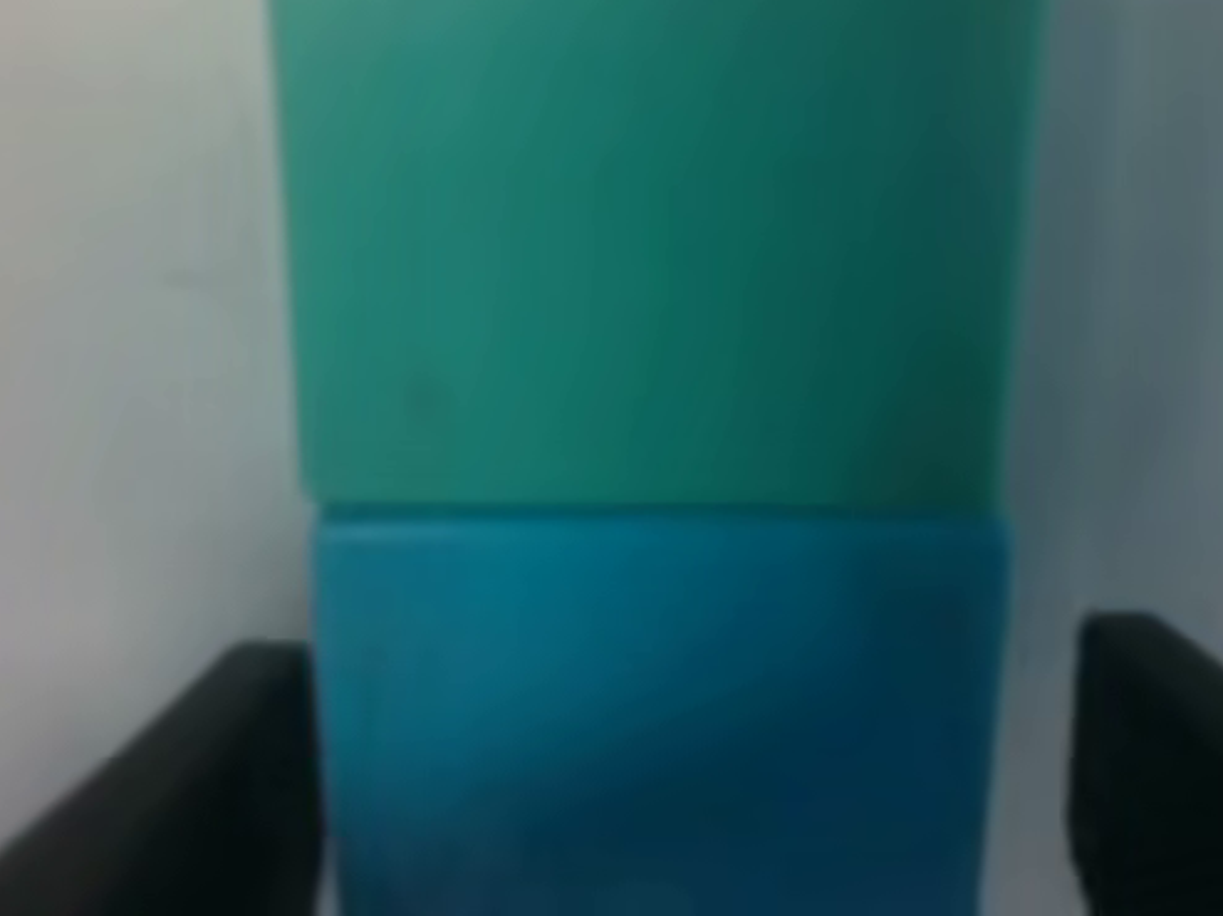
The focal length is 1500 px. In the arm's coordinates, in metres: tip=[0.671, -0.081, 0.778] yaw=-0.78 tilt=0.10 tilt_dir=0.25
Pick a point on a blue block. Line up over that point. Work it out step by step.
Blue block: pixel (662, 706)
Going straight down, the gripper lands at: (660, 699)
Offset right in the image ≈ -0.003 m
Offset up in the image ≈ 0.016 m
Image right, in the arm's axes = (cos(yaw), sin(yaw)) = (cos(-0.78), sin(-0.78)) = (0.711, -0.703)
Image up, in the arm's axes = (-sin(yaw), cos(yaw)) = (0.703, 0.711)
Move = offset right × image right + offset up × image up = -0.003 × (0.711, -0.703) + 0.016 × (0.703, 0.711) = (0.009, 0.013) m
Goal = tip + move = (0.671, -0.081) + (0.009, 0.013) = (0.680, -0.068) m
Length of the move = √(0.009² + 0.013²) = 0.016 m
Already lined up (within 0.02 m)? 0.016 < 0.02, so yes
